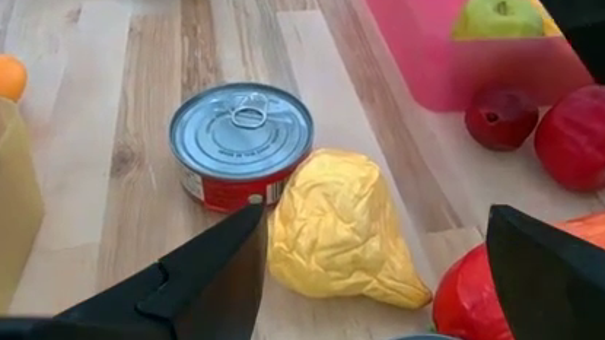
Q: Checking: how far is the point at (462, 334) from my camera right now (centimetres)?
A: 20.3 cm
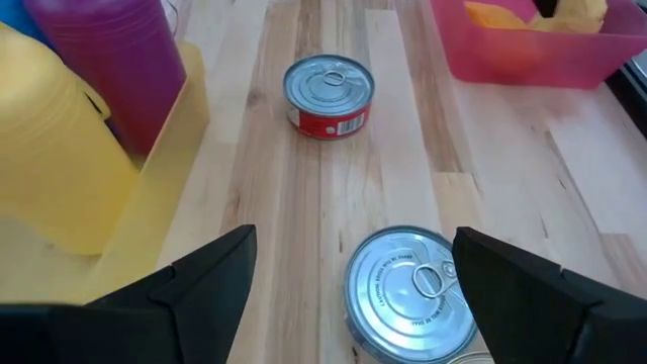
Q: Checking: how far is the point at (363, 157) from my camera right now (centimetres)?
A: 30.0 cm
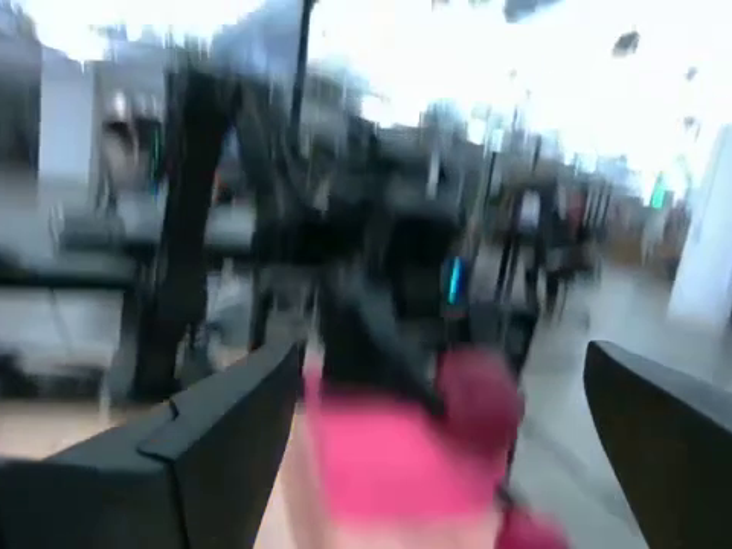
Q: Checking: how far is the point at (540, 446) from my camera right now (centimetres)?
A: 242.5 cm
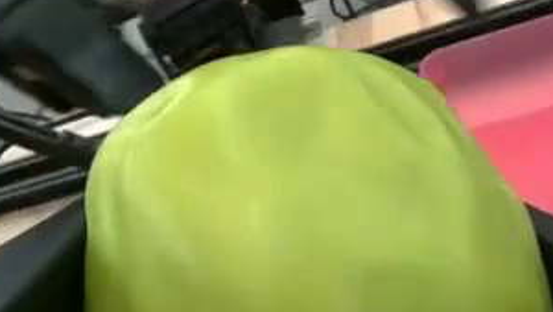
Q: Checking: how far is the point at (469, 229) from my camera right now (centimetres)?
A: 7.2 cm
